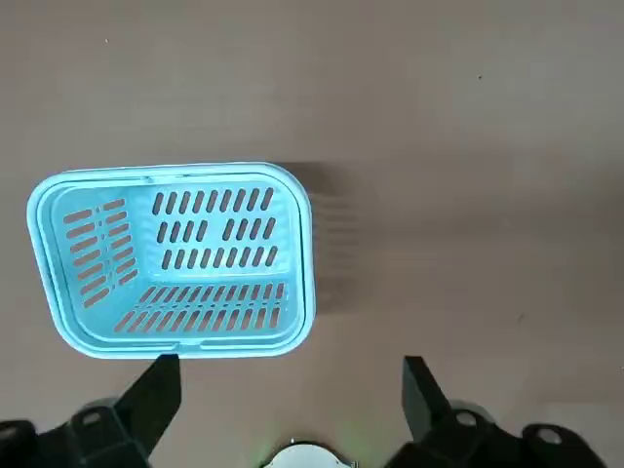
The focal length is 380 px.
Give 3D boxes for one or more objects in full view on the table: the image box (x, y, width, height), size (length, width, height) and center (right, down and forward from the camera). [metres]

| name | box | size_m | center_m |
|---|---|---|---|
| light blue plastic basket | [27, 163, 288, 195] | [0.320, 0.233, 0.181] | [-0.158, 0.016, 0.526] |

